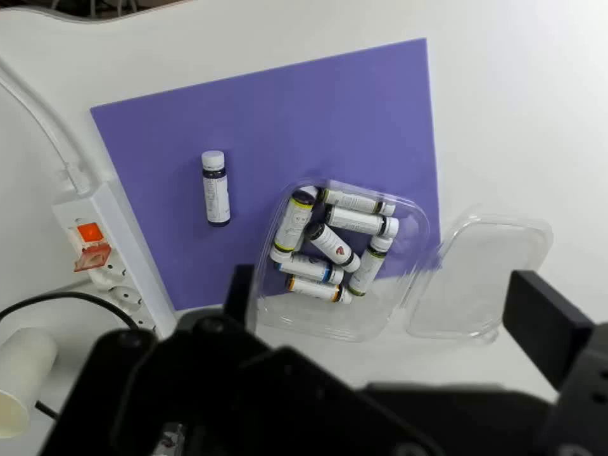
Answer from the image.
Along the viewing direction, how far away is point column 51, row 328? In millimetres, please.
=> That's 589 mm.
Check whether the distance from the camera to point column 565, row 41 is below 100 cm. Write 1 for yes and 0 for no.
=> 1
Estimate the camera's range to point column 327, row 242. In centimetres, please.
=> Depth: 48.6 cm.
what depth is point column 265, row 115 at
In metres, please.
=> Around 0.455 m.
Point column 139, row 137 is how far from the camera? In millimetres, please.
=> 464 mm from the camera.
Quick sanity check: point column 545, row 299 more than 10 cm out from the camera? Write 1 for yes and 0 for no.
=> 1
